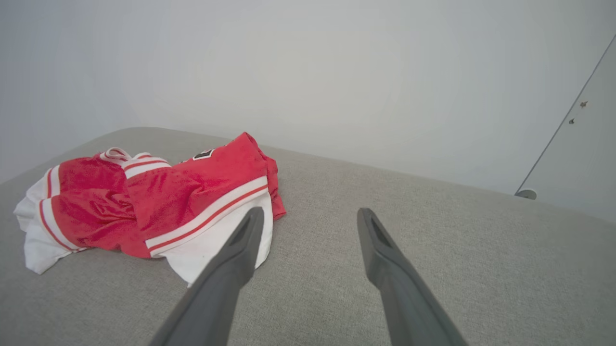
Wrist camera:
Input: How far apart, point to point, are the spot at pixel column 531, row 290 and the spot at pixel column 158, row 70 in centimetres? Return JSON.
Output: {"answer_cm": 92.4}
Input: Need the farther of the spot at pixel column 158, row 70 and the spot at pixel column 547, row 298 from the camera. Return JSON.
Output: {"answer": "spot at pixel column 158, row 70"}
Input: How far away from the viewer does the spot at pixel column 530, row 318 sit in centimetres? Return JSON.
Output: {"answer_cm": 21.9}
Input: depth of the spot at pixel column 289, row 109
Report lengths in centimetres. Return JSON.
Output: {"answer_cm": 62.4}
